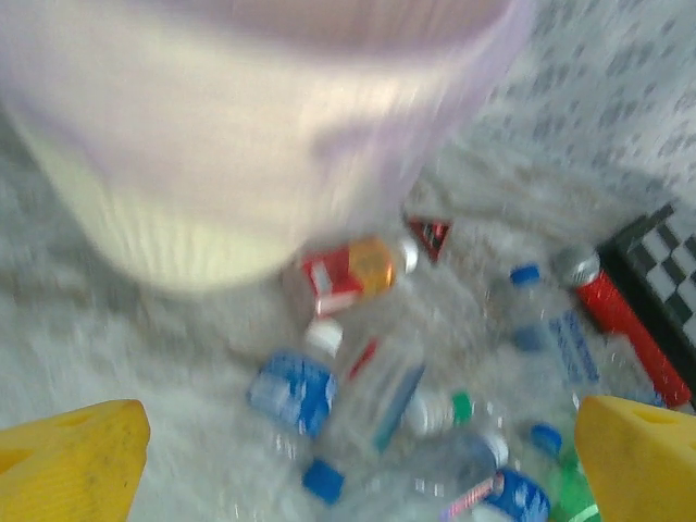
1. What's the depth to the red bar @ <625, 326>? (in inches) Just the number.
20.5
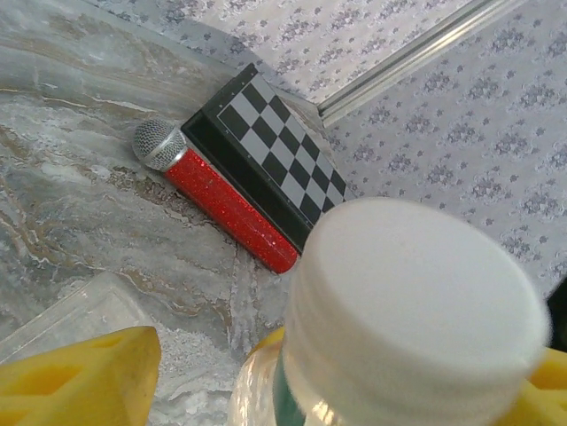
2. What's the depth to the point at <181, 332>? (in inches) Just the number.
12.6
